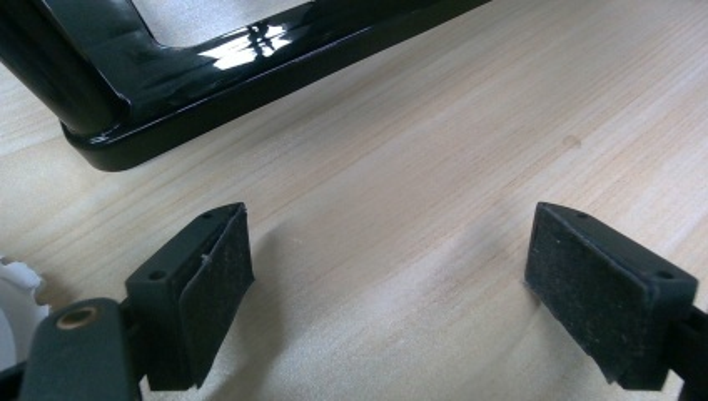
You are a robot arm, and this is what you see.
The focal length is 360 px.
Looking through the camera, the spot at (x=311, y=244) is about 10.7 cm away.
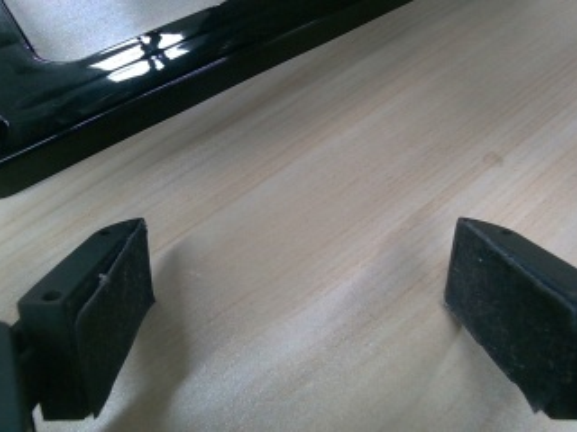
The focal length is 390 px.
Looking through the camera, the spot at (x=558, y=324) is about 6.1 cm away.
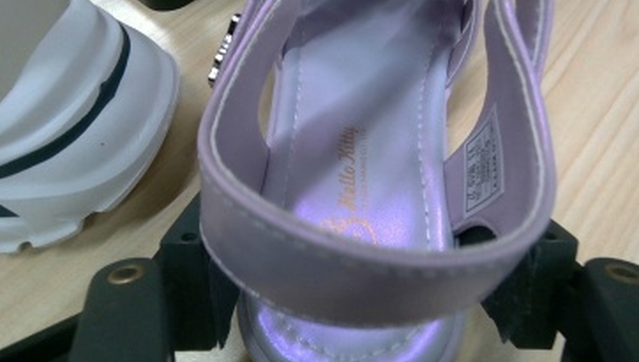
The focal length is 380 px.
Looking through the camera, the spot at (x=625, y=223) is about 11.2 cm away.
